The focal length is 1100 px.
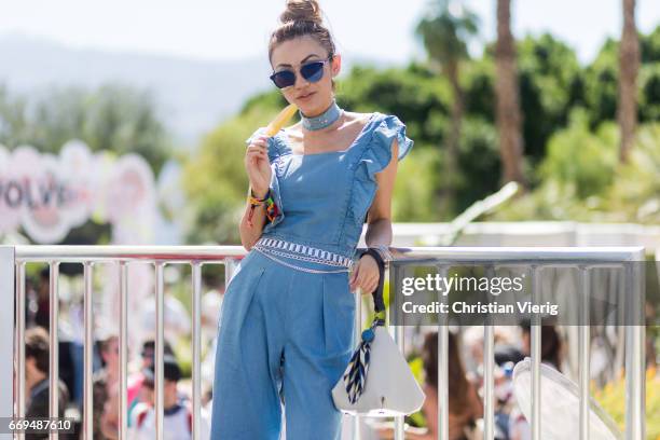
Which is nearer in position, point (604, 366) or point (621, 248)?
point (621, 248)

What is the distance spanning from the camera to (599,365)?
24.6ft

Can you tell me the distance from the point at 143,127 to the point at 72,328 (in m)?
43.3

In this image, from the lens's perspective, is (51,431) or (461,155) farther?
(461,155)

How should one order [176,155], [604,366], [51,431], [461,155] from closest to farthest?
[51,431] → [604,366] → [461,155] → [176,155]

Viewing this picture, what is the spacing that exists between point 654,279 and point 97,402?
293 centimetres

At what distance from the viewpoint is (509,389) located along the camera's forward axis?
20.0 ft

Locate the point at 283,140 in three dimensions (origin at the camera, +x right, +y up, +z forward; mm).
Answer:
(-147, 249, 3441)

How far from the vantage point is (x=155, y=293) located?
3.83 m

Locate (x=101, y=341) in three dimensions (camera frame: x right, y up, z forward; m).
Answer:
(-1.52, -0.81, 7.30)

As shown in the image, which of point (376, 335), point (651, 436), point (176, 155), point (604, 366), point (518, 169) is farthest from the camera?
point (176, 155)

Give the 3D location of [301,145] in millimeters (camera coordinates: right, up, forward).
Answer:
(-89, 232, 3396)

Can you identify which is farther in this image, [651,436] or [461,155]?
[461,155]

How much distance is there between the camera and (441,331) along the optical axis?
141 inches

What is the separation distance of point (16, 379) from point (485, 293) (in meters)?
1.73

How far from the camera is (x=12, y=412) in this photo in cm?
397

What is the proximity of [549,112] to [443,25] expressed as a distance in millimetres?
12739

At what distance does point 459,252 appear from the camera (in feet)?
11.6

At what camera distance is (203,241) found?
44031 millimetres

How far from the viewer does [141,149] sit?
5206 centimetres

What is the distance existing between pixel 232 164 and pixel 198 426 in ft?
138

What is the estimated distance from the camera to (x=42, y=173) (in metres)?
13.6

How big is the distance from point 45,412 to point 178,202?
43.0 metres
